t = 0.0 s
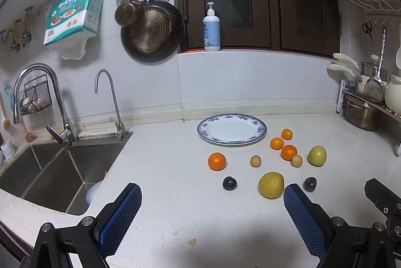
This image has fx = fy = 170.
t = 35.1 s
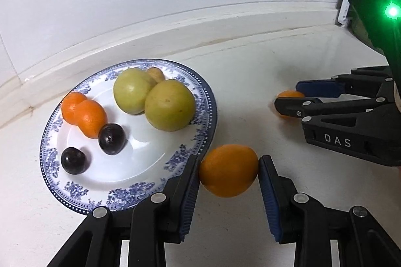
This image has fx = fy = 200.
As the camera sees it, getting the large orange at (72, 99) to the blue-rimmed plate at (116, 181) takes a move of 7.8 cm right, 7.7 cm down and 2.7 cm back.
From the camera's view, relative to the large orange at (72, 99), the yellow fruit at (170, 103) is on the right.
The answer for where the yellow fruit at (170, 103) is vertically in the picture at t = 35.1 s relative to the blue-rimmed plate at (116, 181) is up.
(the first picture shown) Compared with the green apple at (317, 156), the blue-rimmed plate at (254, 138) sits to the left in the photo.
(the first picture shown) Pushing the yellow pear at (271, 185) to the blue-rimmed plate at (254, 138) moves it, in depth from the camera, farther
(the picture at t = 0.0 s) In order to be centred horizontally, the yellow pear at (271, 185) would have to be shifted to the left.
